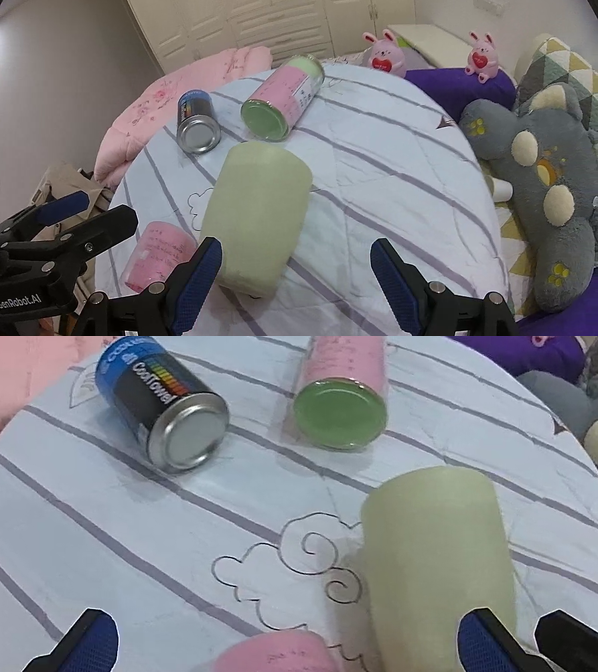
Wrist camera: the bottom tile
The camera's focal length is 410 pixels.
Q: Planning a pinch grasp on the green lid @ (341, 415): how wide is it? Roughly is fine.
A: 64 mm
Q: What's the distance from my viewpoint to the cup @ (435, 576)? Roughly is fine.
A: 170 mm
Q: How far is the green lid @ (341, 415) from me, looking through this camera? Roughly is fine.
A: 279 mm
